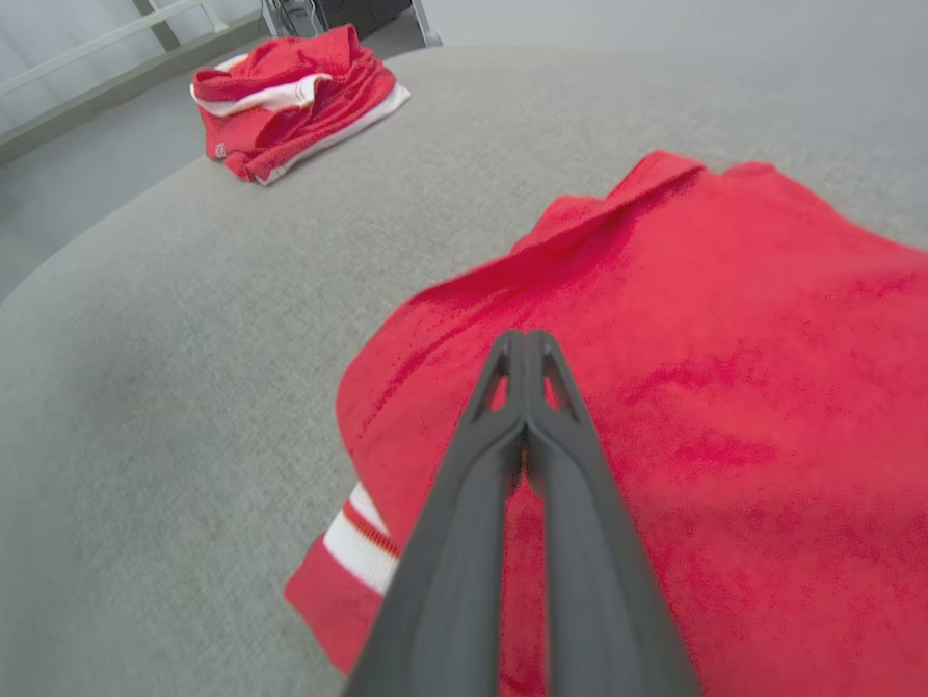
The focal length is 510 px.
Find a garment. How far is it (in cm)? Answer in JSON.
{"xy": [295, 95], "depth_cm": 34.5}
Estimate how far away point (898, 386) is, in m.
0.109
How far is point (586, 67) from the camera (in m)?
0.363
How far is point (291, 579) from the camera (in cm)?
13.3
